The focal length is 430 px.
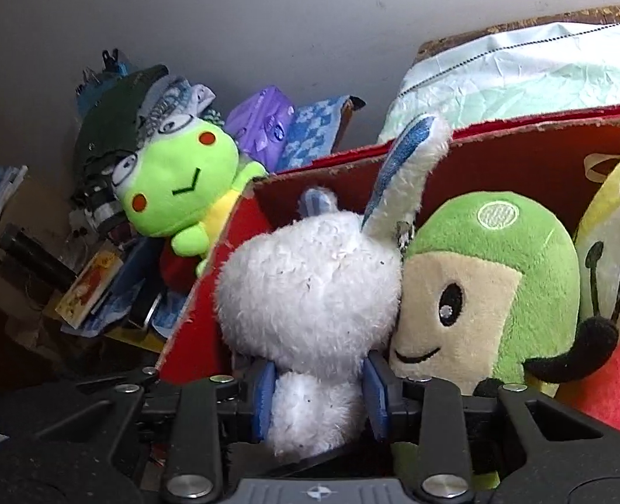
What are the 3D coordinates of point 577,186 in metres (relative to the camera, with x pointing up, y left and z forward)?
(0.033, -0.134, 0.188)

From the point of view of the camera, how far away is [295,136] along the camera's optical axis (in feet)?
2.09

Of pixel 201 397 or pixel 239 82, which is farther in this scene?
pixel 239 82

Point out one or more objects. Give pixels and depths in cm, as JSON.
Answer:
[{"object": "pale green bedsheet", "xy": [585, 60], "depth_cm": 34.9}, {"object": "green hooded doll", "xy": [491, 294], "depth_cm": 13.5}]

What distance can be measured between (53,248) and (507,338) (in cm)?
116.7

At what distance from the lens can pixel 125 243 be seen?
69.2 centimetres

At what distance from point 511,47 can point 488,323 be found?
1.383 ft

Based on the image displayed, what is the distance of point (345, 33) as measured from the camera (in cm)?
61.7

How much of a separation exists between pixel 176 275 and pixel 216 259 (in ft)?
0.96

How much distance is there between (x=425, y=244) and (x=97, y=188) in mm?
671

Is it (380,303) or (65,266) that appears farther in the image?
(65,266)

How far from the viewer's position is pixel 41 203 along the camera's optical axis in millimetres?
1045

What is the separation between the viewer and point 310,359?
12.9 cm

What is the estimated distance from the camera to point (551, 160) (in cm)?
18.5

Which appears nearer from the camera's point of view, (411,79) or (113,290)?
(411,79)

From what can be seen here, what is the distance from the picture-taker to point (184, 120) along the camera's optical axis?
0.46 meters

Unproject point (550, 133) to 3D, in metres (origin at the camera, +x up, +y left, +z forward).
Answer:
(0.055, -0.111, 0.174)

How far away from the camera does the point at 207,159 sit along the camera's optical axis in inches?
17.74
